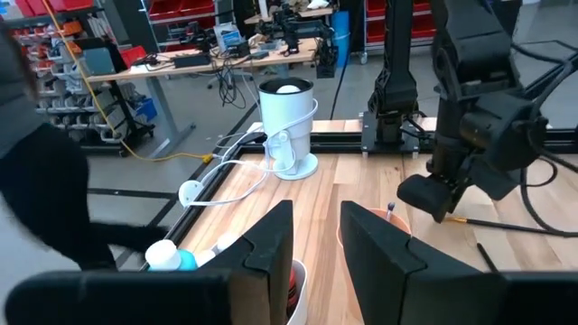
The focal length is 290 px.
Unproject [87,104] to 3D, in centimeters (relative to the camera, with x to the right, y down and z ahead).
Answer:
(-176.4, -52.6, 250.0)

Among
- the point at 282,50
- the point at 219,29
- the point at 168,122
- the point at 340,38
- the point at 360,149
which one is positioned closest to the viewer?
the point at 360,149

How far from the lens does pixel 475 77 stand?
348 millimetres

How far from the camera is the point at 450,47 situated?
34.6 cm

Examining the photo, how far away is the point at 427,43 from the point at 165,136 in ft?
11.684

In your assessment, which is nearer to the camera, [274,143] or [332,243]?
[332,243]

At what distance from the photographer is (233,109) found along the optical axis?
3398 millimetres

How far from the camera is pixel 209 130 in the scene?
9.910 feet

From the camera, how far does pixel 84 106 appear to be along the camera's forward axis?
251.2 cm

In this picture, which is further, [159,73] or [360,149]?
[159,73]

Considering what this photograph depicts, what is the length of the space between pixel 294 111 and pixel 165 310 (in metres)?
0.524

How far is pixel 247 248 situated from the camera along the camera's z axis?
0.227ft

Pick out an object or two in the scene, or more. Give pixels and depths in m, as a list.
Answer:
- white round container (288, 126): 0.556 m

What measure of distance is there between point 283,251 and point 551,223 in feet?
1.756

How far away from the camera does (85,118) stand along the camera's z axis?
104.42 inches

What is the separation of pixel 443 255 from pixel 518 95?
368 millimetres

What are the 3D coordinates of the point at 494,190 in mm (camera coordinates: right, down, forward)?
(262, 33, 374)

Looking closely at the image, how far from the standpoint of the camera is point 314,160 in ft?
2.156
